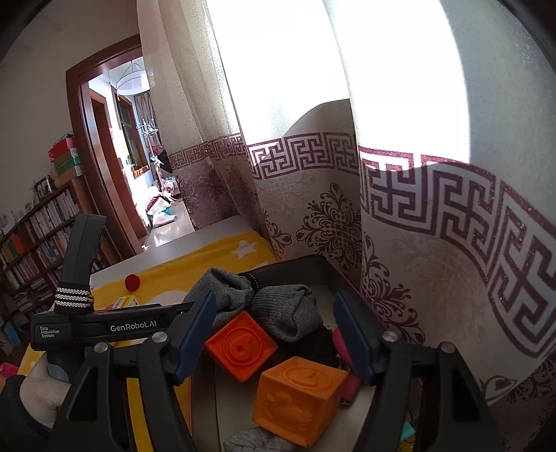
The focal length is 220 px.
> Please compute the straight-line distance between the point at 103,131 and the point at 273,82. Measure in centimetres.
It's about 288.1 centimetres.
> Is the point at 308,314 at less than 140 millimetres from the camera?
Nope
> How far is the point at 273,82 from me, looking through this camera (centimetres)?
I'd say 23.0 centimetres.
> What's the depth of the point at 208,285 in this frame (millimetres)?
201 millimetres, roughly.
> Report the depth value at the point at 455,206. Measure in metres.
I'd estimate 0.090 metres.
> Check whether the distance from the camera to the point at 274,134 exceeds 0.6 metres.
Nope
